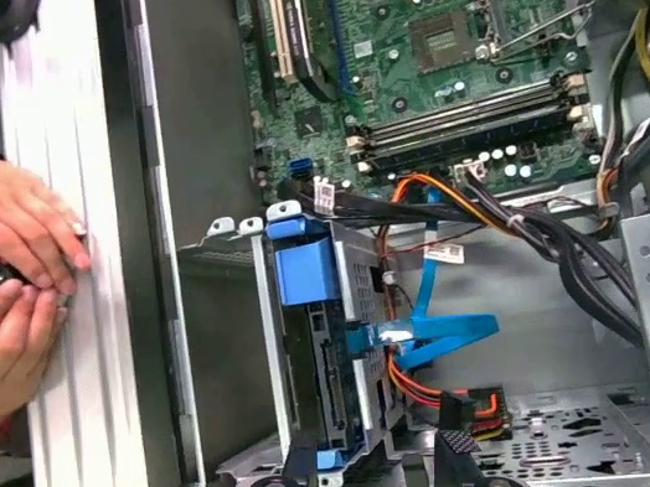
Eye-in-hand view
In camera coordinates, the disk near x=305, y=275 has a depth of 22.8 centimeters.
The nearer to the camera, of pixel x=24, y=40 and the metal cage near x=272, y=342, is the metal cage near x=272, y=342.
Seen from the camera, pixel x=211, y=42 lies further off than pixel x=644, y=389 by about 5.8 centimeters.
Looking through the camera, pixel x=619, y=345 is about 31.5 centimeters away.
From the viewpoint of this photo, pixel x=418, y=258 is 36.4 centimeters away.
